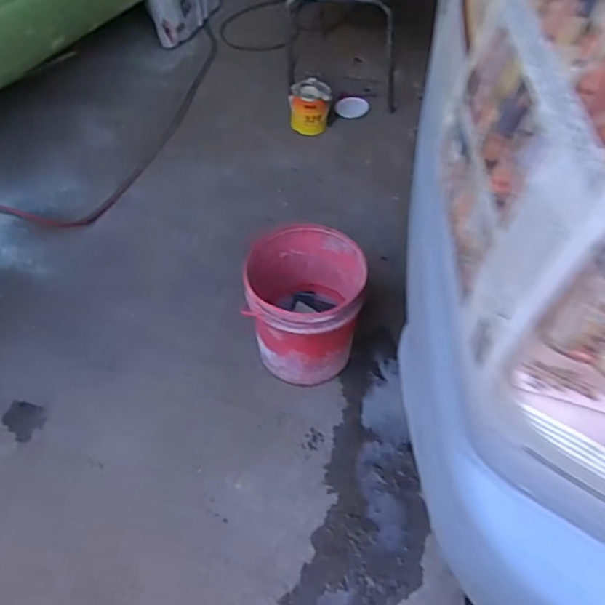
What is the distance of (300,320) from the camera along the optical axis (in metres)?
1.34

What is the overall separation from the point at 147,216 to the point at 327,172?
0.75 metres

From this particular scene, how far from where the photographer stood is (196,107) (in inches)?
101.96

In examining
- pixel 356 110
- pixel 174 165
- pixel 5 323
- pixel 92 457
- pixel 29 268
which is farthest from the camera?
pixel 356 110

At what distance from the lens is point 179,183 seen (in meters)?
2.11

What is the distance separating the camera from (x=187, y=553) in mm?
1303

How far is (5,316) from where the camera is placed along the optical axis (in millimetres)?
1738

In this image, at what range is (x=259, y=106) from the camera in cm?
261.3

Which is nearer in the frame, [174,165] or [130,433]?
[130,433]

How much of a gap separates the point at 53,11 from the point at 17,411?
1482 mm

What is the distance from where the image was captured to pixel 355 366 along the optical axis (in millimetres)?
1639

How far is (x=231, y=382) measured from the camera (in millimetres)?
1570

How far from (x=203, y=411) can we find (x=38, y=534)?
0.49 m

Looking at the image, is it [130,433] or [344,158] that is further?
[344,158]

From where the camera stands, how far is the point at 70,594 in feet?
4.09

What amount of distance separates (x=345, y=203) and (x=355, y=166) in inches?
10.99

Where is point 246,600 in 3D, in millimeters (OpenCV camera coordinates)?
(-128, 678, 1242)

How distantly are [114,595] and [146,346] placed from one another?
669mm

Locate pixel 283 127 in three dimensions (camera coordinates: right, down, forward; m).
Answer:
(-0.089, -0.804, 2.507)

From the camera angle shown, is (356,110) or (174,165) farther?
(356,110)

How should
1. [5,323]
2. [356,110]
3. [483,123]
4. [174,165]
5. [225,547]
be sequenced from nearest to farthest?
[483,123] → [225,547] → [5,323] → [174,165] → [356,110]

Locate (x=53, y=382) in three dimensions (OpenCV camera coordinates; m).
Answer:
(-0.732, 0.236, 1.603)

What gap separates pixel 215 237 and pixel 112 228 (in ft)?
1.25
